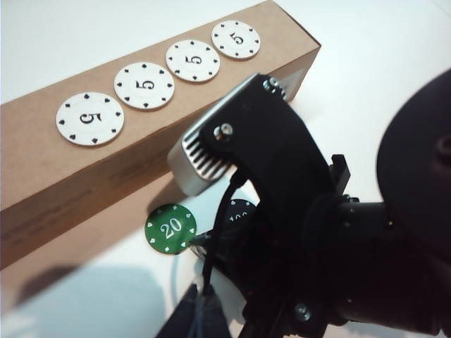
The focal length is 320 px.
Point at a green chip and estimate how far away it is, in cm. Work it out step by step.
Location: (170, 227)
Edges: (157, 250), (183, 206)
Span in the image = sqrt((183 - 157)^2 + (250 - 206)^2) = 51 px
Actual span: about 3.8 cm
Distance from the camera = focal length * actual span / span in the image = 320 * 3.8 / 51 = 23.8 cm
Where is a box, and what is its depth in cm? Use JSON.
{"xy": [58, 182], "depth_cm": 17.9}
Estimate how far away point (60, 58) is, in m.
0.29
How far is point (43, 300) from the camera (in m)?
0.21
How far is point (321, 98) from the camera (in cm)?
32.9
